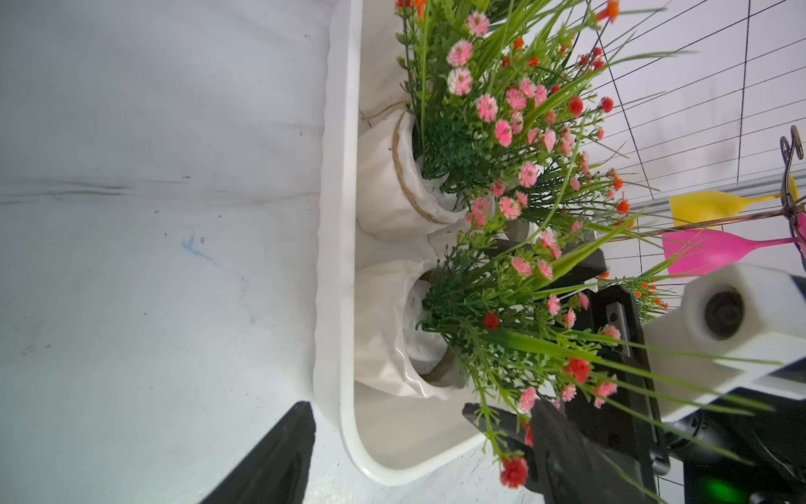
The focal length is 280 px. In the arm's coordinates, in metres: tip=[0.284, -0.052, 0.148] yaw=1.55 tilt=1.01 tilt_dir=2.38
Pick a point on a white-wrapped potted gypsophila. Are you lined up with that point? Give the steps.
White-wrapped potted gypsophila: pixel (383, 331)
Going straight down, the gripper lands at: (269, 366)
Gap right in the image ≈ 0.034 m
Gap up in the image ≈ 0.022 m
Image right, in the arm's axes = (cos(yaw), sin(yaw)) = (cos(1.55), sin(1.55)) = (0.021, 1.000)
Image up, in the arm's axes = (-sin(yaw), cos(yaw)) = (-1.000, 0.021)
Move = gap right × image right + gap up × image up = 0.034 × (0.021, 1.000) + 0.022 × (-1.000, 0.021) = (-0.021, 0.034) m
Target = tip + move = (0.284, -0.052) + (-0.021, 0.034) = (0.263, -0.018) m
Length of the move = √((-0.021)² + 0.034²) = 0.040 m
Lined up (within 0.02 m)? 0.040 ≥ 0.02, so no
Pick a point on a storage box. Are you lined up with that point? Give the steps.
Storage box: pixel (336, 217)
Going straight down, the gripper lands at: (269, 366)
Gap right in the image ≈ 0.002 m
Gap up in the image ≈ 0.079 m
Image right, in the arm's axes = (cos(yaw), sin(yaw)) = (cos(1.55), sin(1.55)) = (0.021, 1.000)
Image up, in the arm's axes = (-sin(yaw), cos(yaw)) = (-1.000, 0.021)
Move = gap right × image right + gap up × image up = 0.002 × (0.021, 1.000) + 0.079 × (-1.000, 0.021) = (-0.079, 0.004) m
Target = tip + move = (0.284, -0.052) + (-0.079, 0.004) = (0.205, -0.048) m
Length of the move = √((-0.079)² + 0.004²) = 0.079 m
Lined up (within 0.02 m)? 0.079 ≥ 0.02, so no
